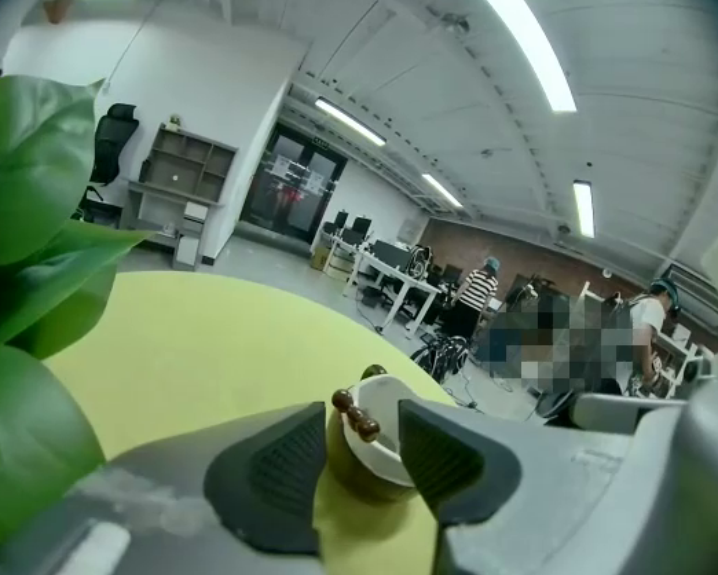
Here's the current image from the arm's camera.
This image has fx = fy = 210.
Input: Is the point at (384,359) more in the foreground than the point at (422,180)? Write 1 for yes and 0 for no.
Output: 1
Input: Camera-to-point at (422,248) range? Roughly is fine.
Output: 228 centimeters
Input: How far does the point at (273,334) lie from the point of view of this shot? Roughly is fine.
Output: 31 centimeters
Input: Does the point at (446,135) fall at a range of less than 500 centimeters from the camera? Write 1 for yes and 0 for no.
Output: 1
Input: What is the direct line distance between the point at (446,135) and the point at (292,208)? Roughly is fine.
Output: 319 centimeters
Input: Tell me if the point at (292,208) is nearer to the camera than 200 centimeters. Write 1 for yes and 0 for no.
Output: 0
